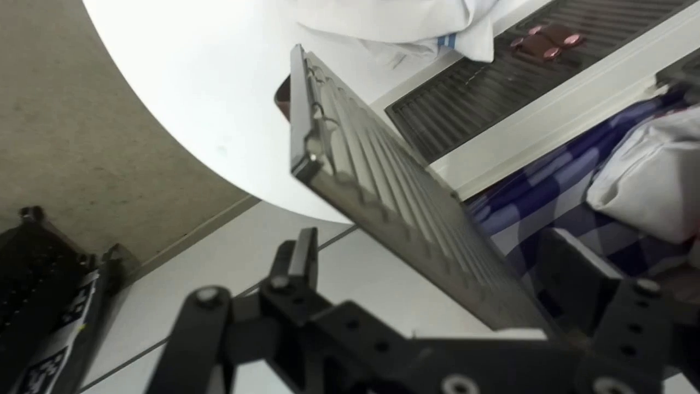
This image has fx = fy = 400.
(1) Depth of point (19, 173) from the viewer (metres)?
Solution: about 1.374 metres
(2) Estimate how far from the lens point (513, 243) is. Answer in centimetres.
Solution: about 37.2 centimetres
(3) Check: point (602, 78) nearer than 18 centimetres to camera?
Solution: no
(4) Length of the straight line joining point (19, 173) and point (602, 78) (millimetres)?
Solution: about 1692 millimetres
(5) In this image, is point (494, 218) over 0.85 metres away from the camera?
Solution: no
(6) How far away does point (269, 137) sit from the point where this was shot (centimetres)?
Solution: about 64.2 centimetres
